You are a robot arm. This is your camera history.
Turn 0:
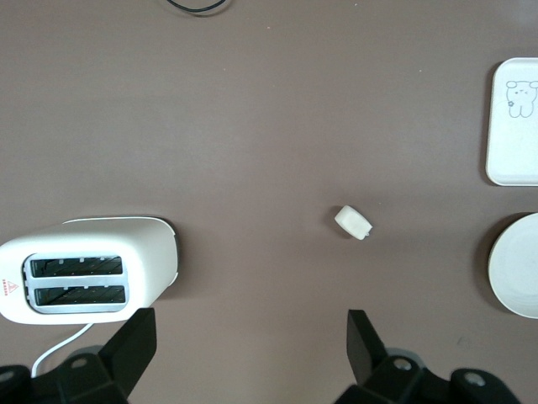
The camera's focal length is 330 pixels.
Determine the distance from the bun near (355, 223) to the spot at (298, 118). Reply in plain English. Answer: roughly 210 millimeters
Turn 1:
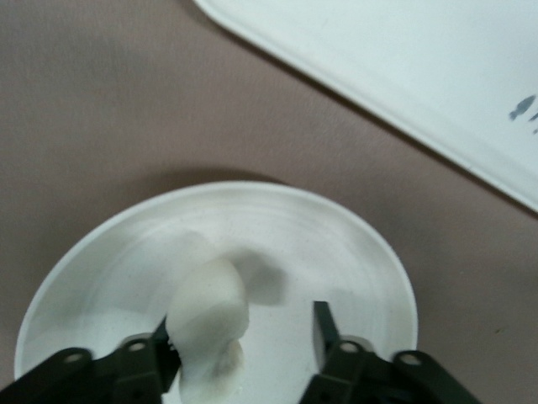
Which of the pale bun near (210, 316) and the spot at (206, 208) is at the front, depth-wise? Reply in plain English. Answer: Pretty sure it's the pale bun near (210, 316).
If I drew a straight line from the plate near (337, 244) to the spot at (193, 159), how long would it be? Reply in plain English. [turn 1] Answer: Somewhere around 84 millimeters.
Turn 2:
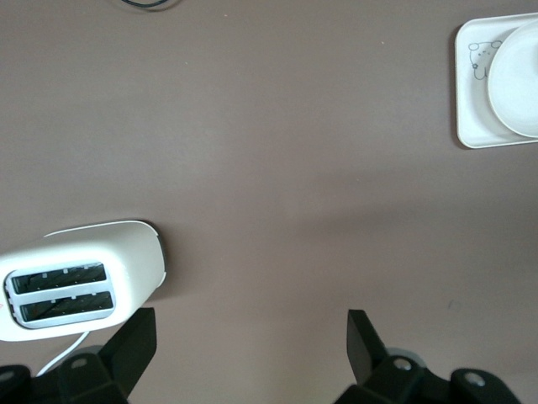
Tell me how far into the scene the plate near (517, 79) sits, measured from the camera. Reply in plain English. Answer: 579 millimeters.
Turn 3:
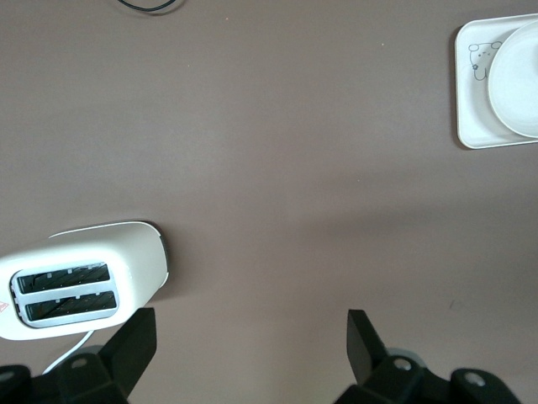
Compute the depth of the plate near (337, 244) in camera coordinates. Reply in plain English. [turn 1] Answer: Roughly 172 millimeters.
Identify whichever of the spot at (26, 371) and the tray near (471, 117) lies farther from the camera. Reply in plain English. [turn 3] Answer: I'd go with the tray near (471, 117).
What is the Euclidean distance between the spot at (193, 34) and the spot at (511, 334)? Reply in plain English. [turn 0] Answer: Straight line: 819 millimeters.
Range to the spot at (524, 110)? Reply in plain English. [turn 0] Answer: I'd say 574 millimeters.
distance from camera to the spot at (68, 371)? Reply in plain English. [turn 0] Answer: Approximately 101 millimeters.
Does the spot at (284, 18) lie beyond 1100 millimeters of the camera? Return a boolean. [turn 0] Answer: false
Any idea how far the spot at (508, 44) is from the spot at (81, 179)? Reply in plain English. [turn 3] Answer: Close to 797 millimeters.
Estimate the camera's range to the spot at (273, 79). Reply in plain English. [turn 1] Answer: The spot at (273, 79) sits about 148 millimeters away.
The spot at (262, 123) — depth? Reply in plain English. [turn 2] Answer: 581 millimeters, roughly.
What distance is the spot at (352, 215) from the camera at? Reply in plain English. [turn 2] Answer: Roughly 612 millimeters.
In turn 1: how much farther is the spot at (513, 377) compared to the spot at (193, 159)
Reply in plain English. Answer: Just about 89 millimeters.
